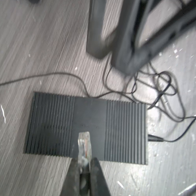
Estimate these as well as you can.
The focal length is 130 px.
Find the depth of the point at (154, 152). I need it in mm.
192
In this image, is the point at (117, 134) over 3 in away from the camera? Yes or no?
Yes
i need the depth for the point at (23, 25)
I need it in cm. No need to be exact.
19
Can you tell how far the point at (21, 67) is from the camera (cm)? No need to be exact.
18
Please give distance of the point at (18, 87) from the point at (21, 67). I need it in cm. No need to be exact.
3
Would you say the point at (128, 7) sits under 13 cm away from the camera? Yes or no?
Yes
